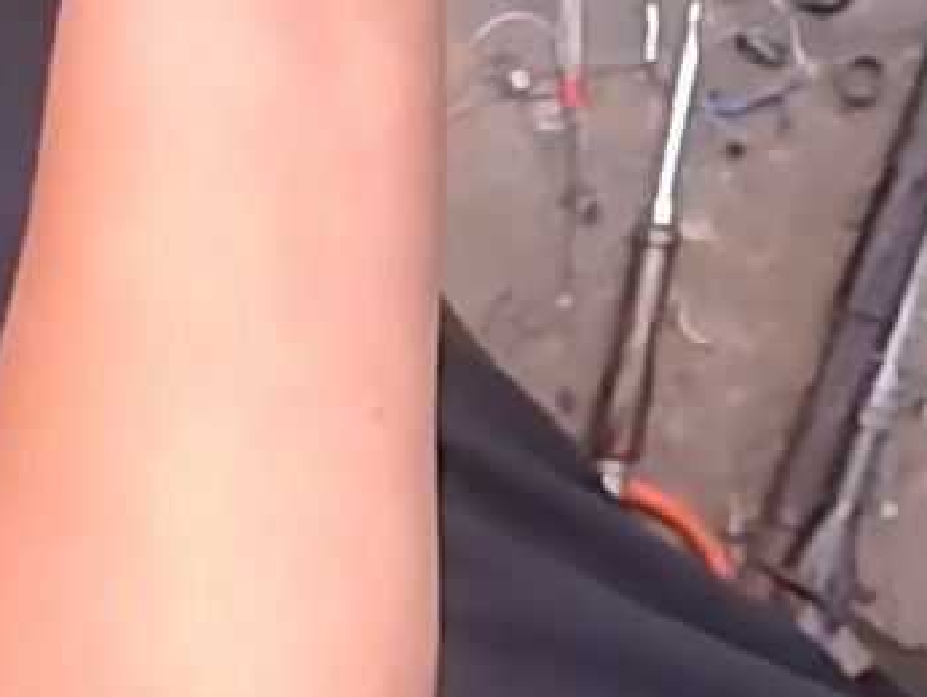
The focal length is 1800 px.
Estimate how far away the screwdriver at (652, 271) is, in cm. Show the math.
Edge pixels: (692, 4), (612, 483)
True size parallel to the image plane: about 20.4 cm
Size in the image = sqrt((692 - 612)^2 + (483 - 4)^2) = 486 px
Distance from the camera = focal length * true size / size in the image = 1800 * 20.4 / 486 = 75.6 cm
